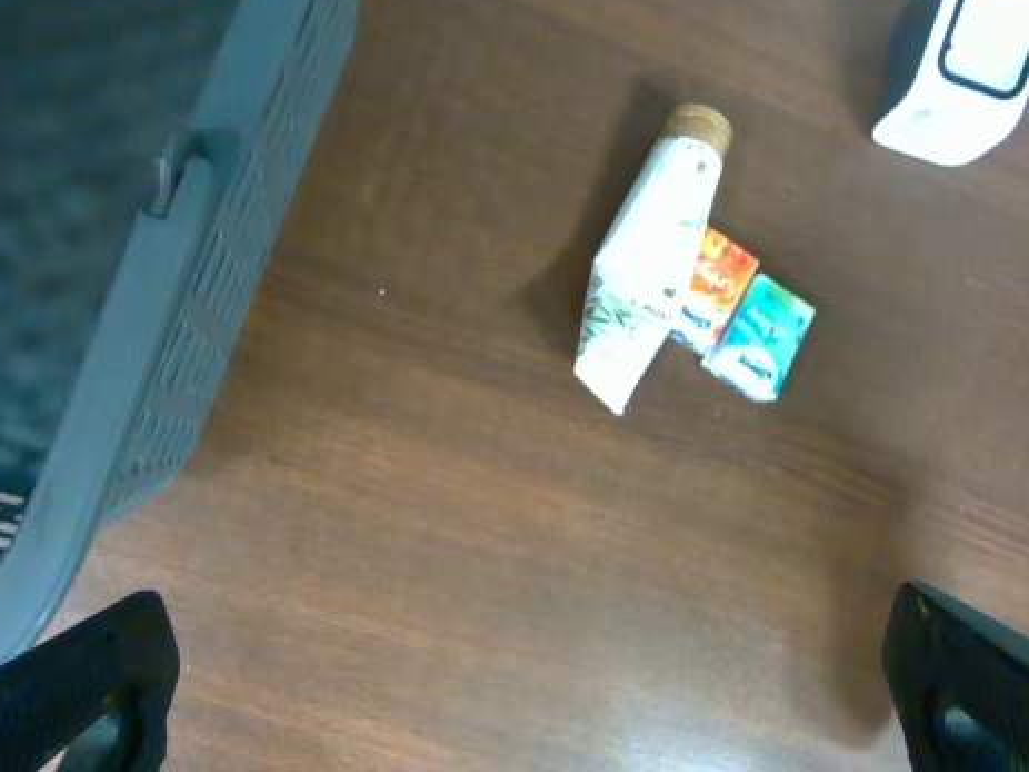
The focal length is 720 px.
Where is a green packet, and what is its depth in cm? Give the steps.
Position in the image: (747, 361)
Edges: (734, 388), (792, 294)
Span in pixels = √((792 - 734)² + (388 - 294)²) = 110 px
Real span ≈ 7.8 cm
Distance from the camera = focal length · real span / span in pixels = 720 · 7.8 / 110 = 51.1 cm
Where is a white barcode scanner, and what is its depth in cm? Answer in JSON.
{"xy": [965, 45], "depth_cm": 51.2}
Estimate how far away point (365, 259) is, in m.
0.472
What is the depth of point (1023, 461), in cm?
55.8
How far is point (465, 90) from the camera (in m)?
0.503
